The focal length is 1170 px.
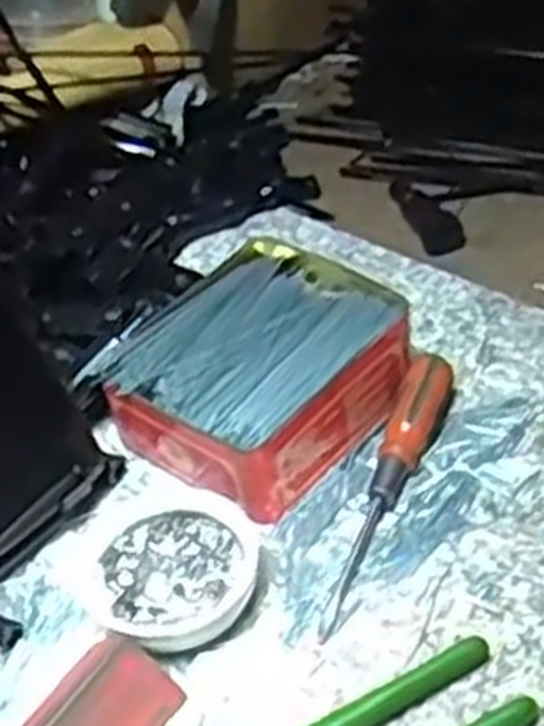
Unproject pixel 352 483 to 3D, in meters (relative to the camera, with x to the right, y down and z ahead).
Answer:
(0.037, 0.055, 0.533)

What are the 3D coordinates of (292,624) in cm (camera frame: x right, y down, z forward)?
(0.8, 10.9, 47.9)

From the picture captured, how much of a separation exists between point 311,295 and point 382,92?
0.798 feet

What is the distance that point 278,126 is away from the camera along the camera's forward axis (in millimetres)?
798

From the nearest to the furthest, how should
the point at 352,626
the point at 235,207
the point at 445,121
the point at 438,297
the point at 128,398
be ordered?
the point at 352,626 → the point at 128,398 → the point at 438,297 → the point at 235,207 → the point at 445,121

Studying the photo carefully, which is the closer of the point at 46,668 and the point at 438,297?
the point at 46,668

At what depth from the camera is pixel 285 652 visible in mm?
469

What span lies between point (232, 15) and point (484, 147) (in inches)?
7.26

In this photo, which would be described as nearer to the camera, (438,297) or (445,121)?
(438,297)

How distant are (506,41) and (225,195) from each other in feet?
0.684

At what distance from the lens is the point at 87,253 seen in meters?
0.616

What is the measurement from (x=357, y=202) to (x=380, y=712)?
1.269ft

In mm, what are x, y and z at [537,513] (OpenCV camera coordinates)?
(118, 67, 509)

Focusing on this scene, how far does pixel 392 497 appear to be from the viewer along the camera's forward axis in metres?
0.518

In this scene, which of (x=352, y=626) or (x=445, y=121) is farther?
(x=445, y=121)

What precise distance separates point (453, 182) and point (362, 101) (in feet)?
0.308

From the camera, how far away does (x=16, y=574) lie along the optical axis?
0.519m

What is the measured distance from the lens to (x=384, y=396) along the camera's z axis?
0.555m

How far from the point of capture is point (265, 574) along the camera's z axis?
500 mm

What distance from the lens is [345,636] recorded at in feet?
1.542

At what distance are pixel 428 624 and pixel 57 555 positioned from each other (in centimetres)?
17.1

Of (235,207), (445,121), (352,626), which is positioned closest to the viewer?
(352,626)

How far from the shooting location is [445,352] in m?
0.595
